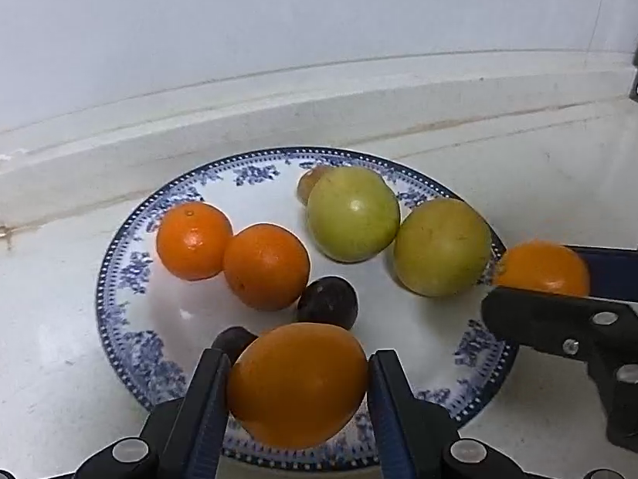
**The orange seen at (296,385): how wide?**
1.3 inches

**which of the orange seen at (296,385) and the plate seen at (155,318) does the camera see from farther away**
the plate

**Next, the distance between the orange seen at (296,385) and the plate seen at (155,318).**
5.2 inches

